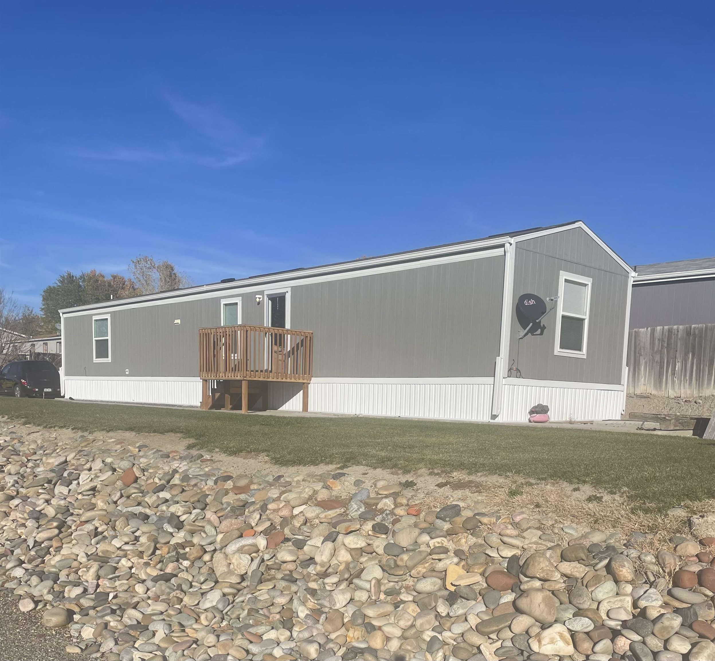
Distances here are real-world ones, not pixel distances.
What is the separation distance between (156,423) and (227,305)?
547cm

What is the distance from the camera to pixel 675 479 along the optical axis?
4453mm

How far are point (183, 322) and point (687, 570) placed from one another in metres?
12.9

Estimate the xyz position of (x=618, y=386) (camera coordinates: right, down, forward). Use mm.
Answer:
(4908, 1047, 11750)

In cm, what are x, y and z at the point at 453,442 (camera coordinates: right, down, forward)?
(100, 117, 652)

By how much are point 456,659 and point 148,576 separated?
2562 millimetres

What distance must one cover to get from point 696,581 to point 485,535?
1.20 m

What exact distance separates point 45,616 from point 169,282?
38.8m

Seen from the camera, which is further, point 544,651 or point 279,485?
point 279,485

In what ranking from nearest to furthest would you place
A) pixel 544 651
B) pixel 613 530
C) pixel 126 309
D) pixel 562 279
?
pixel 544 651 → pixel 613 530 → pixel 562 279 → pixel 126 309

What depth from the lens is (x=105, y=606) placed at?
442 centimetres

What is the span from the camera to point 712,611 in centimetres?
308

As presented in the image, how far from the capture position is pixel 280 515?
4.98 metres

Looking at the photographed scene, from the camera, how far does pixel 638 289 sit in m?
14.8

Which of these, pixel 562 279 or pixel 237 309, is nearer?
pixel 562 279

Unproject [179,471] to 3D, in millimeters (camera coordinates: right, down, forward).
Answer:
(-1804, 1427, 6352)

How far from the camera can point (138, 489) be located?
6250 millimetres

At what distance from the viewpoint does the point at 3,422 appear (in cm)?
1012

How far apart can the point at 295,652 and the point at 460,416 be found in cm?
681

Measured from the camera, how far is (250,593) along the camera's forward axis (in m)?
4.20

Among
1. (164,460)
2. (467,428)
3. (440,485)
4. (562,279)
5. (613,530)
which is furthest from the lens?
(562,279)

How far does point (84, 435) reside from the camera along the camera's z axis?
8375mm

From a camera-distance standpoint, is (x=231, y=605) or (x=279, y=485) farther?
(x=279, y=485)
